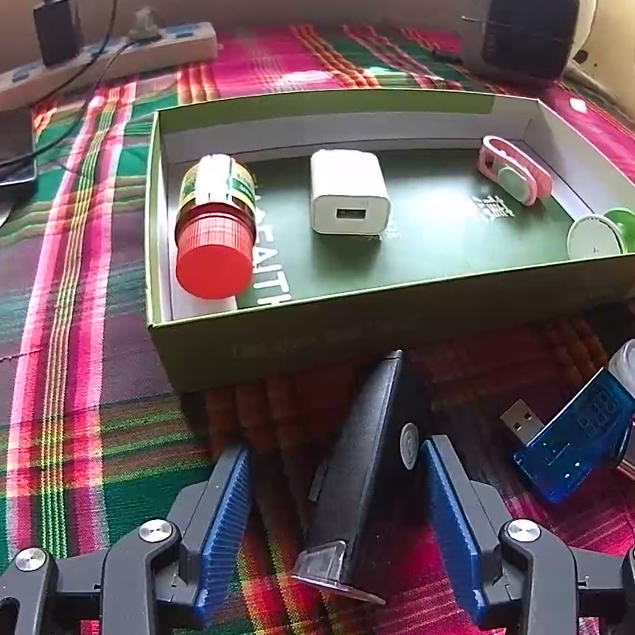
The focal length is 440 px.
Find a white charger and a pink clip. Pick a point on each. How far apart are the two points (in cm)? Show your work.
White charger: at (350, 192), depth ≈ 17.2 cm
Pink clip: at (504, 164), depth ≈ 21.7 cm
Offset across the image ≈ 9.5 cm
Depth offset = 21.7 − 17.2 = 4.5 cm
Straight-line distance = √(offset across the image² + depth offset²) = √(9.5² + 4.5²) = 10.5 cm
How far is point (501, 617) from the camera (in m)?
0.063
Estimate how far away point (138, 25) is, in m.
0.312
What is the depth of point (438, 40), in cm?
44.1
